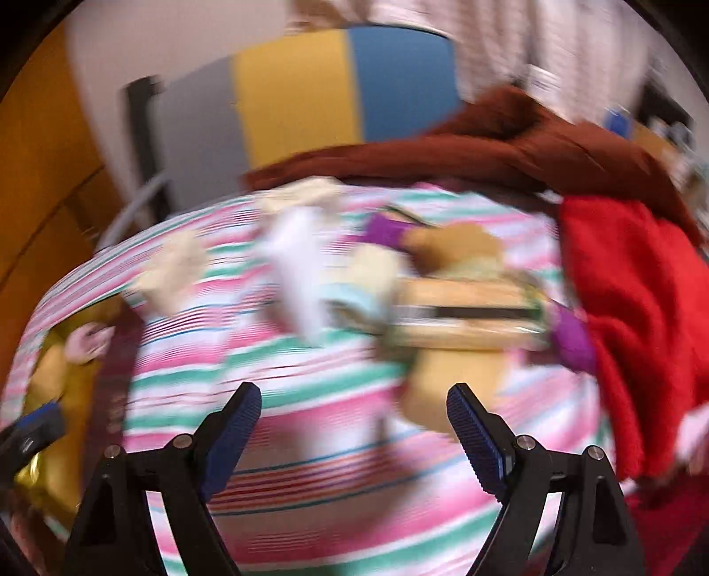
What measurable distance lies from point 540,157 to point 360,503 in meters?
0.42

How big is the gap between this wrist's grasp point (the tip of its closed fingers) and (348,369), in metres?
0.08

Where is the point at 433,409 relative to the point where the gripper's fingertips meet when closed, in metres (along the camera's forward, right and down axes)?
(0.031, 0.049, 0.026)

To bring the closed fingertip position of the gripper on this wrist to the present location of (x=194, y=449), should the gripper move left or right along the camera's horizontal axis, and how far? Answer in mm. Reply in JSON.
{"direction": "left", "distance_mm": 50}

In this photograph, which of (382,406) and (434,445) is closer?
(434,445)

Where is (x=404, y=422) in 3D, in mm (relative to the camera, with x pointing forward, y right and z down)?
(178, 36, 79)

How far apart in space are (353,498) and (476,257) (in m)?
0.20

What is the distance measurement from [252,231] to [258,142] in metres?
0.63

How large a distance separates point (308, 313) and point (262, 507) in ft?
0.48

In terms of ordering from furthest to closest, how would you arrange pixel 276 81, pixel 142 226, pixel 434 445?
pixel 142 226 > pixel 276 81 > pixel 434 445

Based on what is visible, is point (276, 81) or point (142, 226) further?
point (142, 226)

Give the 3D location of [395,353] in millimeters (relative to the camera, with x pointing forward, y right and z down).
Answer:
(213, 33, 34)

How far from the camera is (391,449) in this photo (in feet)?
0.55

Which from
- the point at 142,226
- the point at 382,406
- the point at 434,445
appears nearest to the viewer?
the point at 434,445

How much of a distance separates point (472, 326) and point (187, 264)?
0.28 metres

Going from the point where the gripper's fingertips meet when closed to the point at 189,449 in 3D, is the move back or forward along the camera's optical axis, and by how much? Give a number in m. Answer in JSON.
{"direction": "back", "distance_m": 0.065}

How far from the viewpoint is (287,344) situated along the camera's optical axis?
22.4 centimetres

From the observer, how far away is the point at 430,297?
17.8 centimetres

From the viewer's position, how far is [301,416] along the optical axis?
0.611 feet

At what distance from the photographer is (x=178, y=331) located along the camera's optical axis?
24.8 centimetres

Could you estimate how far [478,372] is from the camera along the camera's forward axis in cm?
15.7

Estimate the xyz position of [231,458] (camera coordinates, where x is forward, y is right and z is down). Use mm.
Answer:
(75, -41, 50)

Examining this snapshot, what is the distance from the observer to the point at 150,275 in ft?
0.76

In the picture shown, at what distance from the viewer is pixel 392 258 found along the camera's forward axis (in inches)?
8.92

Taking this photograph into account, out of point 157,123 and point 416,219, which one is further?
point 157,123

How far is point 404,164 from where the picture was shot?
33.3 centimetres

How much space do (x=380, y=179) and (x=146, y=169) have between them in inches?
41.90
